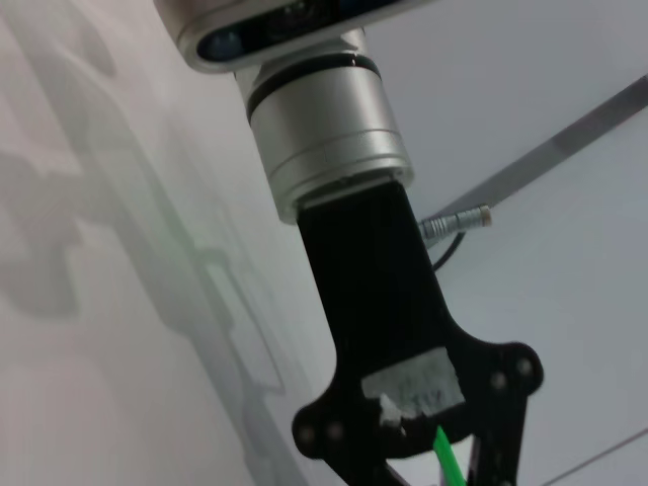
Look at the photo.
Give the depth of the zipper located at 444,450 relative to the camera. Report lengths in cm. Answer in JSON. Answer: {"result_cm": 21.8}
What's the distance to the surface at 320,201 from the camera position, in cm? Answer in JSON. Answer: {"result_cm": 23.9}
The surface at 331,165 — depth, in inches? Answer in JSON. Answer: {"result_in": 9.1}
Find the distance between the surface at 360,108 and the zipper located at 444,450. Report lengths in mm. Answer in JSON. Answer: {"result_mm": 130}
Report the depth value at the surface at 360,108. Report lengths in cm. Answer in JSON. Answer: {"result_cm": 23.6}
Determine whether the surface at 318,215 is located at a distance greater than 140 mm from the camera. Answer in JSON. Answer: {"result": true}
